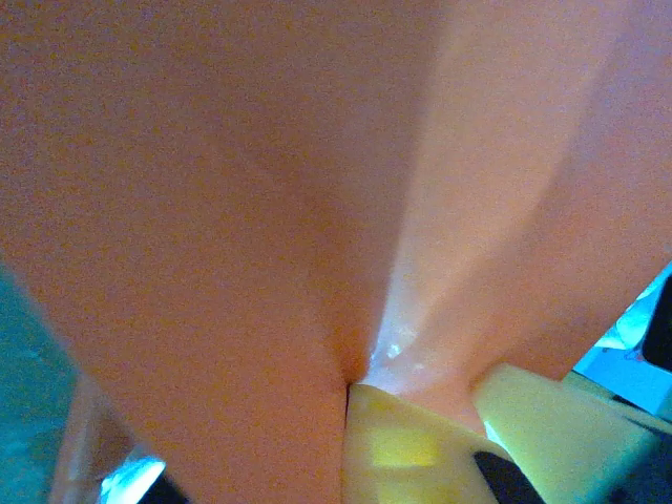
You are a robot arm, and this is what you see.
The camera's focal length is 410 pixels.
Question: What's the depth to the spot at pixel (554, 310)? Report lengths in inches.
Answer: 5.6 inches

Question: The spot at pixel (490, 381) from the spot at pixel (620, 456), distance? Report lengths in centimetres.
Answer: 3.7 centimetres

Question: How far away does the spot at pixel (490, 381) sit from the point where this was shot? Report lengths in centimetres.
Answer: 13.1 centimetres

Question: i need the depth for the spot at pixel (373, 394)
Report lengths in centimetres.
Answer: 8.3 centimetres

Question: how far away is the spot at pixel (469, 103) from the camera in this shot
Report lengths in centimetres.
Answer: 10.0 centimetres

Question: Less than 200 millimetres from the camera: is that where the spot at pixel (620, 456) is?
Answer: yes

